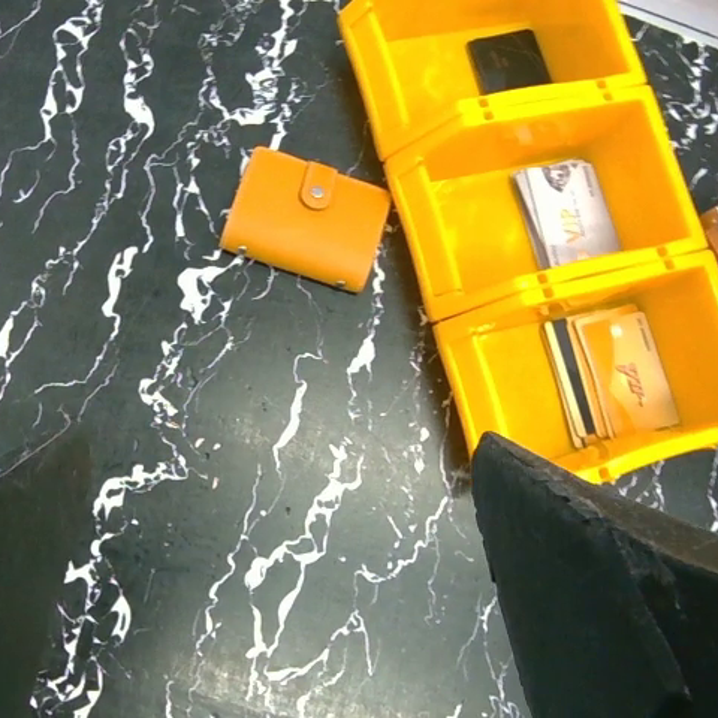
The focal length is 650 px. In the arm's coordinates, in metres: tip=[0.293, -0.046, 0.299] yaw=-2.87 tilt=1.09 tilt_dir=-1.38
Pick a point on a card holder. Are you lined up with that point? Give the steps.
Card holder: pixel (308, 213)
Going straight down, the gripper lands at: (220, 480)
Gap right in the picture ≈ 0.057 m
Gap up in the picture ≈ 0.181 m
Picture right, in the arm's axes = (cos(yaw), sin(yaw)) = (cos(-2.87), sin(-2.87)) = (-0.963, -0.268)
Picture up, in the arm's axes = (-sin(yaw), cos(yaw)) = (0.268, -0.963)
Move = gap right × picture right + gap up × picture up = 0.057 × (-0.963, -0.268) + 0.181 × (0.268, -0.963) = (-0.006, -0.190) m
Goal = tip + move = (0.293, -0.046) + (-0.006, -0.190) = (0.287, -0.236) m
Length of the move = √((-0.006)² + (-0.190)²) = 0.190 m
Lined up (within 0.02 m)? 0.190 ≥ 0.02, so no
